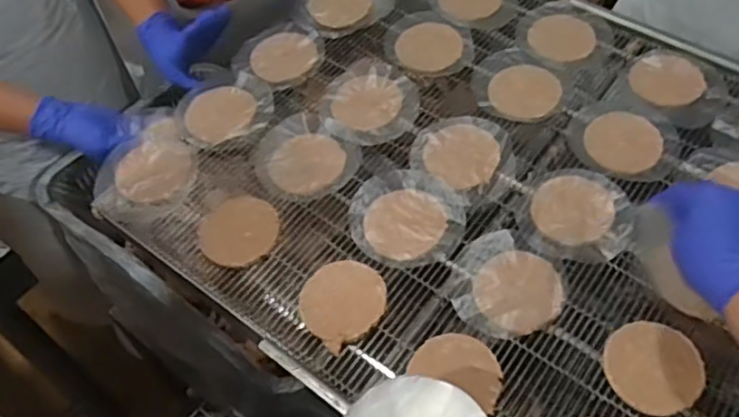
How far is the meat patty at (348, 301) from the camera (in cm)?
63.1
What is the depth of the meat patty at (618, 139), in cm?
73.0
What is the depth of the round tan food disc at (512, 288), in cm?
62.7
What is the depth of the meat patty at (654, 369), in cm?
58.3
